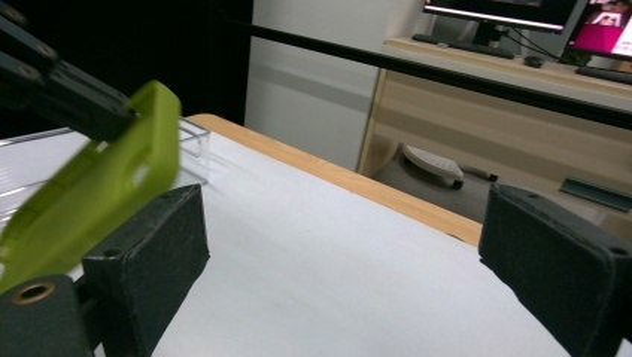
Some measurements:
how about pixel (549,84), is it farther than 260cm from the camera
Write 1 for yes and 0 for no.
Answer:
0
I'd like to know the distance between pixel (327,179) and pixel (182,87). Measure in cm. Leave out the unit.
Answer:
111.9
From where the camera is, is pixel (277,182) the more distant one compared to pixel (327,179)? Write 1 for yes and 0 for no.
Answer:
0
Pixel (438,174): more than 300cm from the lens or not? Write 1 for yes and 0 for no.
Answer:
0
